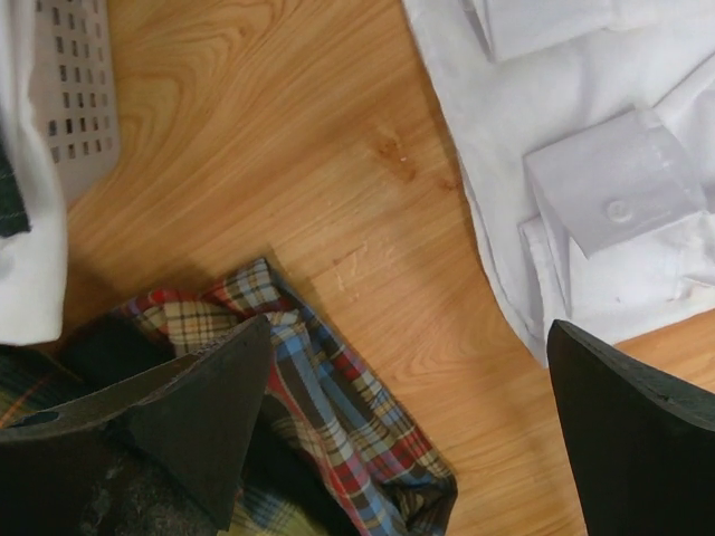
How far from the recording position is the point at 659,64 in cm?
21.8

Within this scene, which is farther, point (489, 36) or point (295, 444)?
point (295, 444)

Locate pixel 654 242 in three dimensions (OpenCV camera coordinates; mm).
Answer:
(160, -14, 243)

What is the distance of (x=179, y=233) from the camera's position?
0.966 feet

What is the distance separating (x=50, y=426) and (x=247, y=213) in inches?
8.55

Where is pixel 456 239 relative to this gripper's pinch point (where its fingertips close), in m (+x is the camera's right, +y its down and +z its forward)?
(0.040, -0.035, 0.118)

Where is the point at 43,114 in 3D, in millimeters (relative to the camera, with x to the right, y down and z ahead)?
(-119, -58, 197)

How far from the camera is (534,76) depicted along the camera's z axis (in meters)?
0.233

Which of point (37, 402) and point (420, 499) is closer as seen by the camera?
point (37, 402)

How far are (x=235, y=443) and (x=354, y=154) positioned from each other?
0.177 meters

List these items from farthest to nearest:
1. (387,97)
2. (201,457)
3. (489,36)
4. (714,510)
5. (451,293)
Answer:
1. (451,293)
2. (387,97)
3. (489,36)
4. (201,457)
5. (714,510)

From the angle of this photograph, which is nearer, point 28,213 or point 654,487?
point 654,487

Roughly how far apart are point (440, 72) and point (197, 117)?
0.133m

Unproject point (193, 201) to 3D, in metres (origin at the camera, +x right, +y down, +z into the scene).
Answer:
(-0.092, -0.038, 0.287)

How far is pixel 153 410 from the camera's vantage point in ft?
0.278

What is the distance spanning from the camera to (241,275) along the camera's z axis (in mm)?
278

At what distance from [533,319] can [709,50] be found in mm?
161

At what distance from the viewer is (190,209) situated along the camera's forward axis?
289mm

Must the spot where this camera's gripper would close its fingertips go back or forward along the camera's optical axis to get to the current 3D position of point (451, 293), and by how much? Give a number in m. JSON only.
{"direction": "forward", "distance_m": 0.127}

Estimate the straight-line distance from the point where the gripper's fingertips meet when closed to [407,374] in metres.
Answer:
0.156

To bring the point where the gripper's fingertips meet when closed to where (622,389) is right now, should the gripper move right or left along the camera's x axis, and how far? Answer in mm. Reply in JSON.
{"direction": "right", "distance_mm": 37}

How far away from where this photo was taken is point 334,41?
24.7 cm

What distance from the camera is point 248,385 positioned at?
132mm

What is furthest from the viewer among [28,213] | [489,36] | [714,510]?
[489,36]

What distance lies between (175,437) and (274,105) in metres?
0.207

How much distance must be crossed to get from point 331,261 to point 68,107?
5.53 inches

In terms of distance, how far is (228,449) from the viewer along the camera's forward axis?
0.118 metres
